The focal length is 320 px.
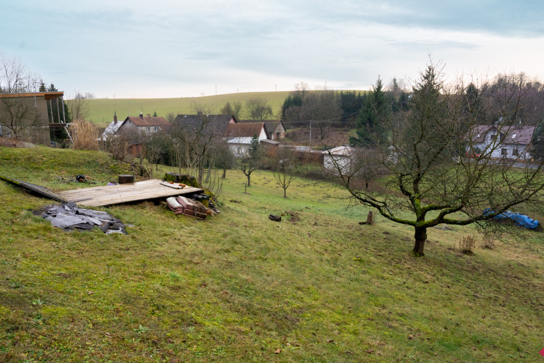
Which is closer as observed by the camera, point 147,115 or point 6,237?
point 6,237

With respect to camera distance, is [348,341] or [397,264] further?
[397,264]

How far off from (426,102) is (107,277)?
9.62m

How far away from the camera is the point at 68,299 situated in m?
4.24

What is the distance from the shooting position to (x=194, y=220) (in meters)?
9.87

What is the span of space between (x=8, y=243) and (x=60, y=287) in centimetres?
181

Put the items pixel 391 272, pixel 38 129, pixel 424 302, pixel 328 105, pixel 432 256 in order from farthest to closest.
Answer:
pixel 328 105 → pixel 38 129 → pixel 432 256 → pixel 391 272 → pixel 424 302

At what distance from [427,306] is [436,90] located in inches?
263

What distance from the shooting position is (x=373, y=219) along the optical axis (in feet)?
54.7

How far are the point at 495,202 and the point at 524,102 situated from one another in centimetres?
280

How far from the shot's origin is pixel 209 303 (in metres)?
5.32

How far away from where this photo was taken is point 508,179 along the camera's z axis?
9.03m

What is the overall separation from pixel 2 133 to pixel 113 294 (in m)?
29.5

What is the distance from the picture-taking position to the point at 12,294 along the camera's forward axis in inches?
157

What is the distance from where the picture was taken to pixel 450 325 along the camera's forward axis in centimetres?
636

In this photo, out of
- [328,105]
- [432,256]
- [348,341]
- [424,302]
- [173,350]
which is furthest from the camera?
[328,105]

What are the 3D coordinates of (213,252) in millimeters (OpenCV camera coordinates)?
(-1369, 1710, 7719)

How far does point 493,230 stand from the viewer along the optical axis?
29.6 feet

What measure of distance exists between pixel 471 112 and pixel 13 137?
25.7 m

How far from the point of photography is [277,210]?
1615 centimetres

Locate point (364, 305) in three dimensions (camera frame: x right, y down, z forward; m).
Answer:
(2.01, 2.66, 6.72)

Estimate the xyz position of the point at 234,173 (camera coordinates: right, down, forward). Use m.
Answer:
(-3.94, -0.77, 34.66)

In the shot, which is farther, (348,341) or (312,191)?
(312,191)
